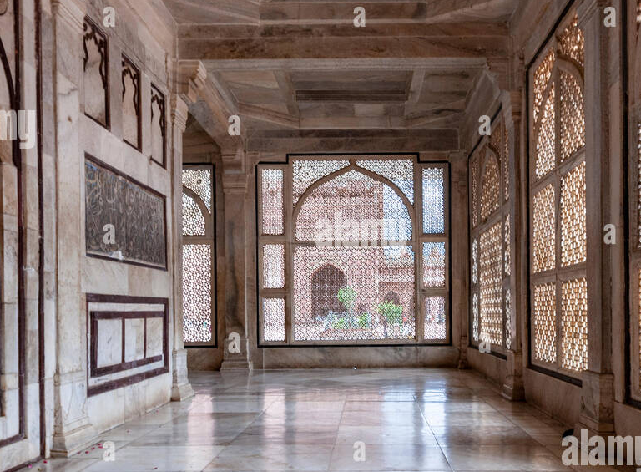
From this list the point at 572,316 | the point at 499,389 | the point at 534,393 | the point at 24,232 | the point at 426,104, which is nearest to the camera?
the point at 24,232

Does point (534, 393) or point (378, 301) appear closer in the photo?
point (534, 393)

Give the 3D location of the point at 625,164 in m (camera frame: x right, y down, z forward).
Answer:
(1.90, -0.44, 4.12)

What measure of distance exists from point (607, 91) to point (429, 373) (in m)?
6.24

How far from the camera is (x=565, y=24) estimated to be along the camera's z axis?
5430 mm

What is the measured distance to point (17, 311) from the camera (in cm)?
423

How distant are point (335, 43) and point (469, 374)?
5103 millimetres

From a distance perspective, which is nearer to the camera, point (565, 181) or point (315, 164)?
point (565, 181)

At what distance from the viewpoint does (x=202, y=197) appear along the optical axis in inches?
455

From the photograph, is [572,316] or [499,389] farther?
[499,389]

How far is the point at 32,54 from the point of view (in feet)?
14.9

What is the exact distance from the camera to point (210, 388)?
8.50m

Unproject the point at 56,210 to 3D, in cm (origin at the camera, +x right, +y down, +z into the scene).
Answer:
(-177, -16, 467)

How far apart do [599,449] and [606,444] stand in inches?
2.2

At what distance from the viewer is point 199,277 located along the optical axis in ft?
37.5

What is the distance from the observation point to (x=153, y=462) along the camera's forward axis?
13.9 ft

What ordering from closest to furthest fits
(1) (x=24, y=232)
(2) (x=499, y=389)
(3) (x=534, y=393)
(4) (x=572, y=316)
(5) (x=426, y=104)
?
(1) (x=24, y=232)
(4) (x=572, y=316)
(3) (x=534, y=393)
(2) (x=499, y=389)
(5) (x=426, y=104)

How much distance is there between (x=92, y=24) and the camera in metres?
5.39

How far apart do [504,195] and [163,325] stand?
13.7 ft

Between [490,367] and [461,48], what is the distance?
416cm

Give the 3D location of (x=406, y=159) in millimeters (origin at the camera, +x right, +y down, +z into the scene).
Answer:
(1464, -1271, 11390)

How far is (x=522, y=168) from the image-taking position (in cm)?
684

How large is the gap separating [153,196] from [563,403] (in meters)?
4.15
